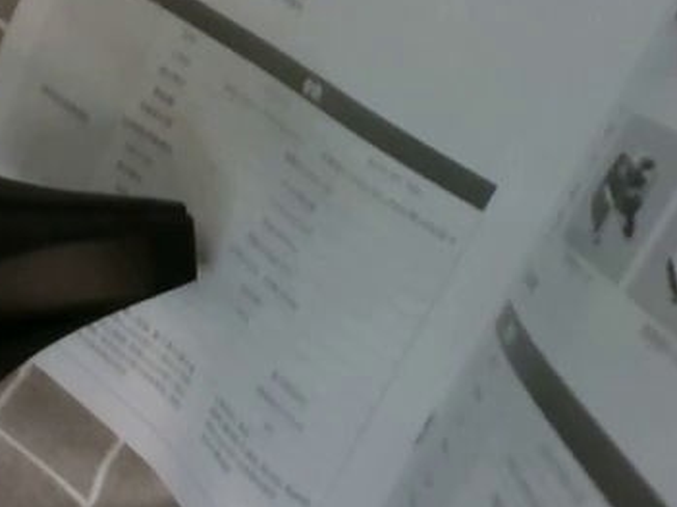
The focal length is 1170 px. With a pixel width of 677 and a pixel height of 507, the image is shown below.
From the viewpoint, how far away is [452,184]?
0.308 meters

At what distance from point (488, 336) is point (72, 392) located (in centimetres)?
15.4

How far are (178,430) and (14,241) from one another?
84 millimetres

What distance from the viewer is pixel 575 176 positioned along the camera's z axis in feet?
0.946

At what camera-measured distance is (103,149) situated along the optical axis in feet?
1.226

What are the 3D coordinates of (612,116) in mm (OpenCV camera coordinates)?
(66, -33, 283)

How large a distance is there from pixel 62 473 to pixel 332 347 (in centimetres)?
11.7

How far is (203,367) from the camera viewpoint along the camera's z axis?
13.91 inches

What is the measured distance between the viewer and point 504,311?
29.6cm

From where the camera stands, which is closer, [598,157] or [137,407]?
[598,157]

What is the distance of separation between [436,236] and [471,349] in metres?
0.032

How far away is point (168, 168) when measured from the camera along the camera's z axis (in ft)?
1.182

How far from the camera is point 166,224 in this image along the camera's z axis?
0.336m

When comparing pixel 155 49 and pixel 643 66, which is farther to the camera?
pixel 155 49

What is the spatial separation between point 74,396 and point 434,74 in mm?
164

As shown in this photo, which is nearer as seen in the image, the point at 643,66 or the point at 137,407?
the point at 643,66

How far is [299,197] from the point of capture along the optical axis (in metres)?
0.334

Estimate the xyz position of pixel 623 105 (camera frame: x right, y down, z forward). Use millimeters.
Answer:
(68, -35, 281)

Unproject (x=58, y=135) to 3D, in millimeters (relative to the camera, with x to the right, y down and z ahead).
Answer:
(-90, -38, 382)

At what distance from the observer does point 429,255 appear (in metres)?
0.311
